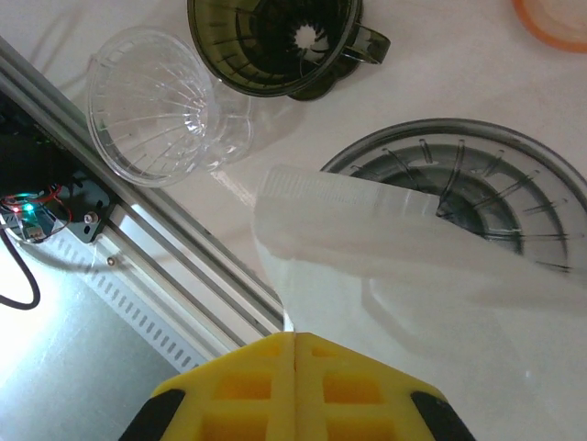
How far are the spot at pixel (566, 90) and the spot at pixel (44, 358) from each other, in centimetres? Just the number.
61.7
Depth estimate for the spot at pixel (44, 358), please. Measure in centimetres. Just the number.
46.7
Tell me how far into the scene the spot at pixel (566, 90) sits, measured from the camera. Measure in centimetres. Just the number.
23.8
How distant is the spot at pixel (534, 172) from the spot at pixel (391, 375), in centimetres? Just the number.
8.6
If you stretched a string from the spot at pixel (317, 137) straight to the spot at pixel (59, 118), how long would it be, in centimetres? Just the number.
27.9
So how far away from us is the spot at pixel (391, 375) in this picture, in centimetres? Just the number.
6.8
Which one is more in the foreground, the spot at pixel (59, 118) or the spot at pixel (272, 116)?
spot at pixel (272, 116)
